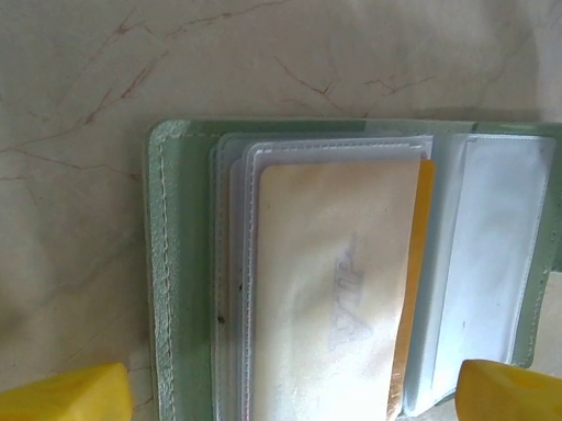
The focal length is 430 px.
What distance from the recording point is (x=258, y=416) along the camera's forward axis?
0.360 ft

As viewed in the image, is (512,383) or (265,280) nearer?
(512,383)

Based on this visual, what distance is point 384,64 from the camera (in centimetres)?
11.9

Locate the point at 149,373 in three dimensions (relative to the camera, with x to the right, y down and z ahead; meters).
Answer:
(-0.032, 0.040, 0.104)

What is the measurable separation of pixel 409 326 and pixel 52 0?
0.121 m

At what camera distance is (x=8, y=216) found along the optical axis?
0.082 metres

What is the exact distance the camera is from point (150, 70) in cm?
8.9

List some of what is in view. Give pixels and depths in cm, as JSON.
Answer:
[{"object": "thin gold-yellow credit card", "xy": [328, 319], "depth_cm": 11.1}]

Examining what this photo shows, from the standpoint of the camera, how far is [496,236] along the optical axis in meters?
0.148

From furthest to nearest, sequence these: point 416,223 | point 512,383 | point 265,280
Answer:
point 416,223, point 265,280, point 512,383

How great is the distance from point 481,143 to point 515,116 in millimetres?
36

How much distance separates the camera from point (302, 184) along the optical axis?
98mm

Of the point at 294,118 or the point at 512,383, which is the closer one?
the point at 512,383

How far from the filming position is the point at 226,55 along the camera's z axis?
0.097 meters

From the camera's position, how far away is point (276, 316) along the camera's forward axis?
0.103 metres

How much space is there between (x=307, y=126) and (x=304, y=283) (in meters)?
0.039

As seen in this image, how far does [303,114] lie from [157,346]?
0.067 meters

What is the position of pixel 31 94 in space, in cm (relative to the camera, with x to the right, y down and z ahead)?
(-4.6, -2.1, 8.0)
